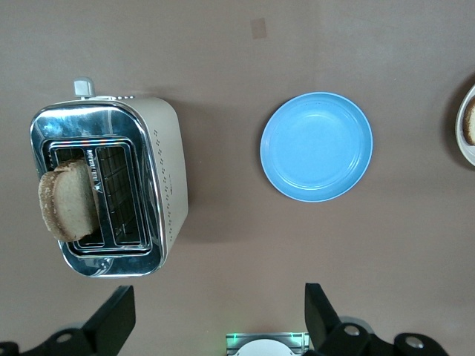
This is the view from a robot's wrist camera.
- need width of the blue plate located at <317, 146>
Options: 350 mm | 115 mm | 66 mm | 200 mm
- 200 mm
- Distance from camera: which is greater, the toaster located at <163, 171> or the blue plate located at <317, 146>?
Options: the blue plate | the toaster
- the blue plate
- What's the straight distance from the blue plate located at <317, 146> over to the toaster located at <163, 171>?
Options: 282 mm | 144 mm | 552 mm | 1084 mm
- 282 mm
